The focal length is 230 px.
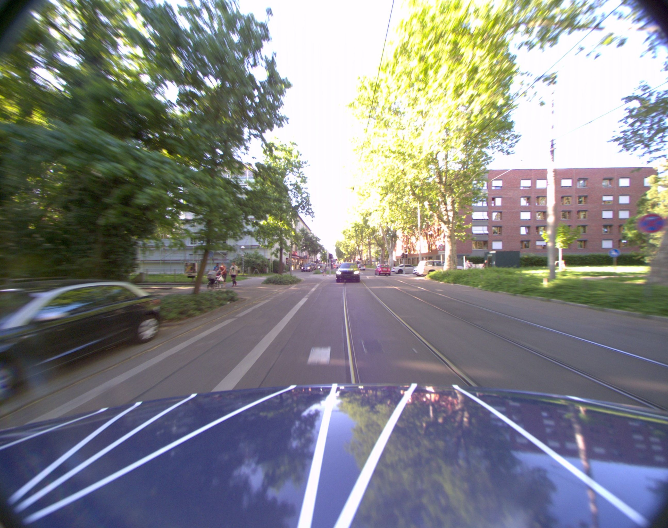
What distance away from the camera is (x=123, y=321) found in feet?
14.9

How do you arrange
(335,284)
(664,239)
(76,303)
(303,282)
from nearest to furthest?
(76,303) → (664,239) → (335,284) → (303,282)

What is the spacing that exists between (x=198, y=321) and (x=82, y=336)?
357 cm

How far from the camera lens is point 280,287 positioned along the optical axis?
17584 millimetres

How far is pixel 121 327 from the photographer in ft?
14.8

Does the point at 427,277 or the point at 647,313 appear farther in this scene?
the point at 427,277

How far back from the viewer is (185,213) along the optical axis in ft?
22.7

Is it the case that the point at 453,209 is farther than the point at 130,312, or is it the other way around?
the point at 453,209

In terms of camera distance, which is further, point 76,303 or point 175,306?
point 175,306

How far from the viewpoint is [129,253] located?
36.9 feet

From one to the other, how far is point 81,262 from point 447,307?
559 inches

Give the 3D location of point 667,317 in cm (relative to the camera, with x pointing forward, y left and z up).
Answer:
(629, -891, -137)

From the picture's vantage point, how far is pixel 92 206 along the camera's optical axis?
9896 mm

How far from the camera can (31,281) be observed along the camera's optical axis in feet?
29.3

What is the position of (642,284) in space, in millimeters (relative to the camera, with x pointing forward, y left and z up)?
(8390, -10999, -626)

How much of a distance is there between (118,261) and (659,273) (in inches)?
823

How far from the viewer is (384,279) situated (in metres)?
23.1

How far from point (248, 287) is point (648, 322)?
18.3m

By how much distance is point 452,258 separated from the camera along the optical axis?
73.1 ft

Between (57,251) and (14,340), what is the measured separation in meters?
9.93

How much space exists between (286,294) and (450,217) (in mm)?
17249

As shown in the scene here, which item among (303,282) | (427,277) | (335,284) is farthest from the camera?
(427,277)

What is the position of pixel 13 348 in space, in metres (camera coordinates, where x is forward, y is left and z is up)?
(2.99, 4.10, -1.04)
